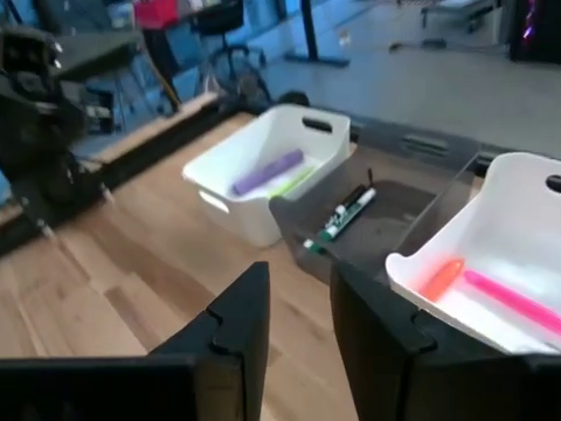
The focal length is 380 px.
Question: depth from camera for the surface at (x=139, y=171)
Answer: 0.68 m.

Question: The surface at (x=359, y=46) is how far from the camera?
Answer: 3.50 m.

Question: Estimate the distance from the camera to the surface at (x=437, y=122).
Answer: 2.29 m.

Question: Give me the depth of the surface at (x=542, y=102).
Answer: 2.18 m.

